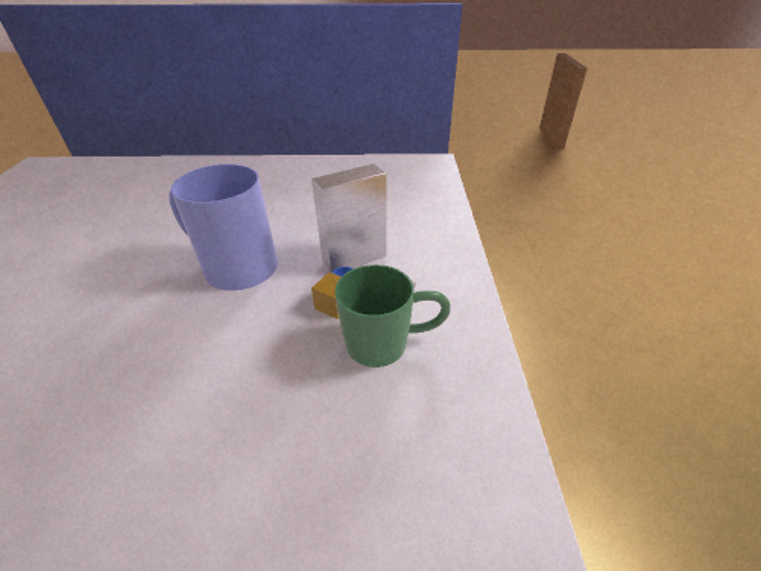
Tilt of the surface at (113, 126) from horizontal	90°
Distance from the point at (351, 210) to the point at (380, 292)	111 mm
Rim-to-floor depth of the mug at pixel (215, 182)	115 mm
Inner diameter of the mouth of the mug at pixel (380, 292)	70 mm
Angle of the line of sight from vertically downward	49°
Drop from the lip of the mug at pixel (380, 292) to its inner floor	74 mm
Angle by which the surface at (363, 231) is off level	90°
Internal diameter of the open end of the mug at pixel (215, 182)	89 mm
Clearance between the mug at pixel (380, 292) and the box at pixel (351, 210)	91 mm
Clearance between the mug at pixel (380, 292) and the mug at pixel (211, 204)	137 mm
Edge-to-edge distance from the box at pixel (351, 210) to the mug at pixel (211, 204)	58 mm
